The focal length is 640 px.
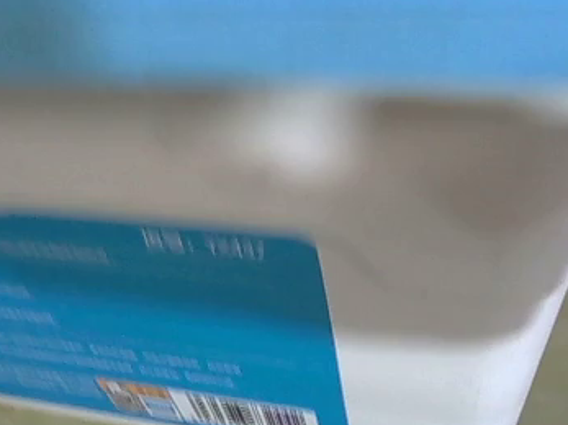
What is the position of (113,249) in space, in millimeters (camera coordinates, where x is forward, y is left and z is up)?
(151, 39, -9)

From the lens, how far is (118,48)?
89 millimetres

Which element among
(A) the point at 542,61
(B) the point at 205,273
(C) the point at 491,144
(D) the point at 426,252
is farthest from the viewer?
(B) the point at 205,273

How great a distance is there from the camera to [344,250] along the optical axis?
0.419 feet

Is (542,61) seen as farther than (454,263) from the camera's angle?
No

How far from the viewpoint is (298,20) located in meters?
0.078

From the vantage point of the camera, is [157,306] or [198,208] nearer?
[198,208]

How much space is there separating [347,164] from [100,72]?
0.133ft

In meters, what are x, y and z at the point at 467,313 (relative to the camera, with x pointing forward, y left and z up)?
(0.133, -0.039, -0.021)

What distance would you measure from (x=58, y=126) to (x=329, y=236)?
5.4 cm

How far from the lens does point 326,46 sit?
0.080 m

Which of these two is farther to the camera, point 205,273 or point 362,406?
point 362,406

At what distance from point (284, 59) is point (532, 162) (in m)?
0.042

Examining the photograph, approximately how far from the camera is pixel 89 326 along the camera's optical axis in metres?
0.181

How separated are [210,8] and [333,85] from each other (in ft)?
0.059

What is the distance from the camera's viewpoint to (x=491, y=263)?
119 millimetres

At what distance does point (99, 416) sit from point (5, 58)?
168 millimetres

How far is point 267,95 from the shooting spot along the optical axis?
102 mm

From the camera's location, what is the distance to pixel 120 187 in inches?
5.14

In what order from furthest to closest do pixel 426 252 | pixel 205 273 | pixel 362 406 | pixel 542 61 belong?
pixel 362 406 > pixel 205 273 > pixel 426 252 > pixel 542 61

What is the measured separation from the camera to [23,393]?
0.754 ft

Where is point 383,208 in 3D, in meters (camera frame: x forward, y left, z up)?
(0.115, -0.018, 0.001)

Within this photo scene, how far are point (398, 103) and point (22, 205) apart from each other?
92 mm
